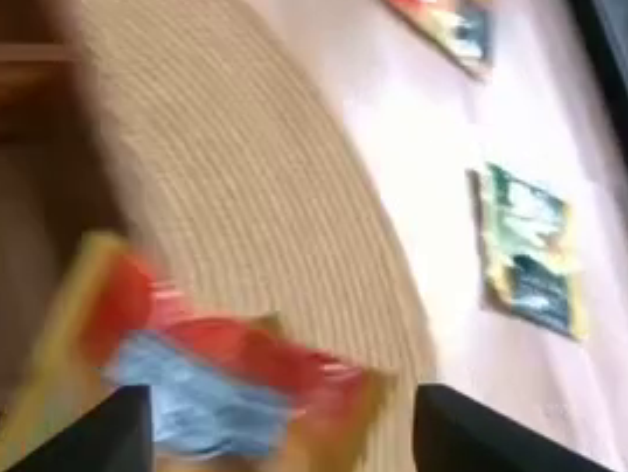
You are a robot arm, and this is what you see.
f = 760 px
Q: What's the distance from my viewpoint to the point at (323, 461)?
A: ~12 cm
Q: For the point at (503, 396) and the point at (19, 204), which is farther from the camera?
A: the point at (503, 396)
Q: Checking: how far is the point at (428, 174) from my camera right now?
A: ~34 cm
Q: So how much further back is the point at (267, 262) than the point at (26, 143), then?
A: ~5 cm
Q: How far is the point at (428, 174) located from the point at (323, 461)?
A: ~24 cm
